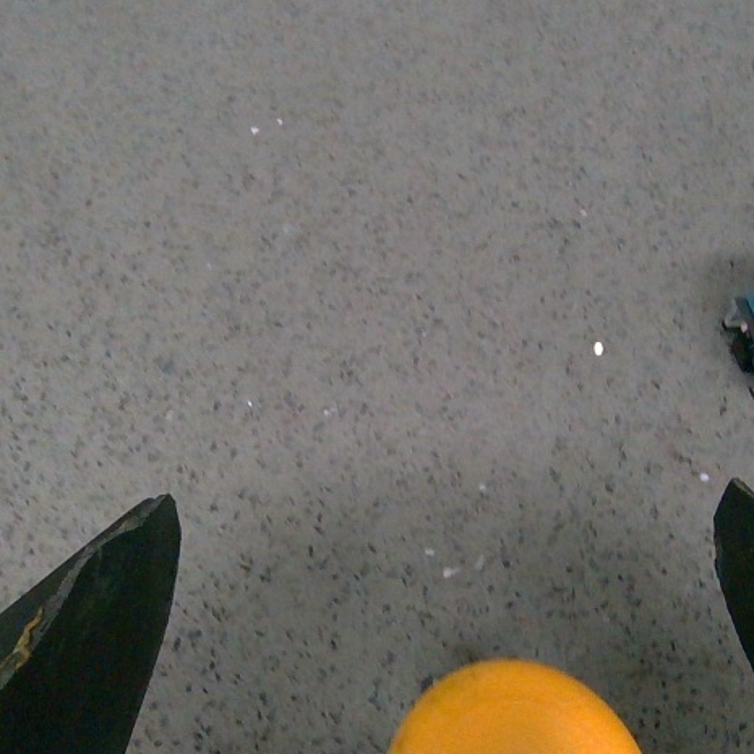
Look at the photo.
Relative to the gripper's fingertips, the yellow cap @ column 500, row 706 is positioned 0.9 cm right, 1.7 cm down and 2.2 cm back.
